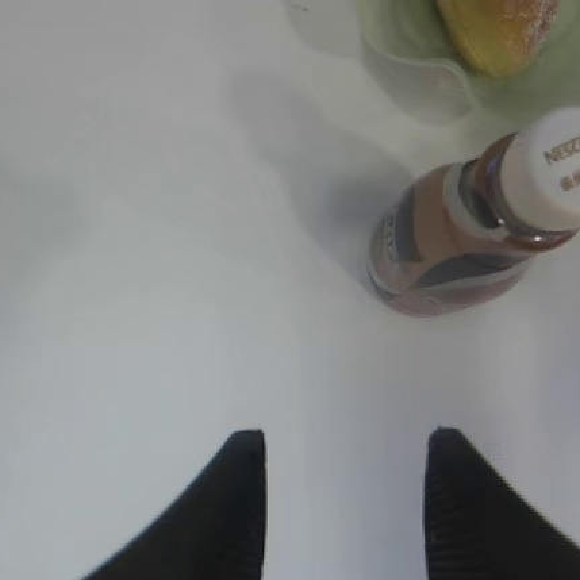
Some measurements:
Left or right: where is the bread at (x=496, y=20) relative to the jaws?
right
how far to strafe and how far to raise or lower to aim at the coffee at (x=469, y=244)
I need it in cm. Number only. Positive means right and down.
[4.3, -1.0]
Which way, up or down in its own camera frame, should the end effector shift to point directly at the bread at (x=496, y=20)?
up
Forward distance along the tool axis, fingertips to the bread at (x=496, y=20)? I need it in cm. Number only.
23.4
